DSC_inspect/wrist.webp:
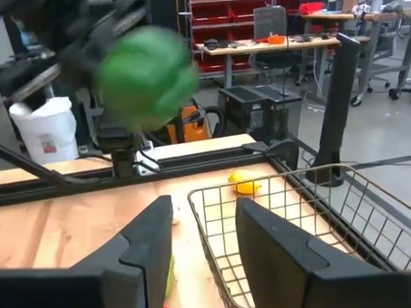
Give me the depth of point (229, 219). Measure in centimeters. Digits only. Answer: 58
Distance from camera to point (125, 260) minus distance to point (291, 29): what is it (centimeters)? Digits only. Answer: -418
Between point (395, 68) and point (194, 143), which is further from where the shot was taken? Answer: point (395, 68)
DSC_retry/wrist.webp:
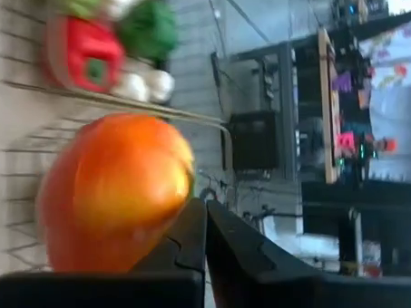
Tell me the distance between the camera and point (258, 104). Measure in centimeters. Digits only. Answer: 304
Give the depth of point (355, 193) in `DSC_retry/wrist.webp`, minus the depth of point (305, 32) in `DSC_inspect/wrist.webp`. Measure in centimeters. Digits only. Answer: -118
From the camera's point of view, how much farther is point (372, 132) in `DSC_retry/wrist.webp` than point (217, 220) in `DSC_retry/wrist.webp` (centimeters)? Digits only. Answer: 370
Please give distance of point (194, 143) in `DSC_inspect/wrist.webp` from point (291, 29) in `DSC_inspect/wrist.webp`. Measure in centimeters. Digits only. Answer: 397
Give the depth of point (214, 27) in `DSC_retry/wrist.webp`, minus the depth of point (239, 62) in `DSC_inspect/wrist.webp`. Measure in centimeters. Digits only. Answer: -143
